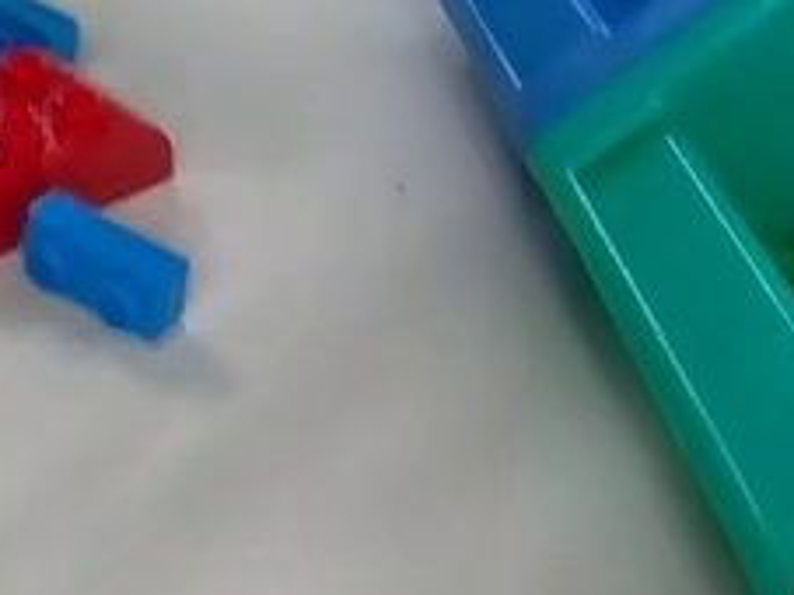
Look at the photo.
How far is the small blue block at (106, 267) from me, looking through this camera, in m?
0.255
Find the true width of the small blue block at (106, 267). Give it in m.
0.017
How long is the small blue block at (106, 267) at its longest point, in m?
0.033
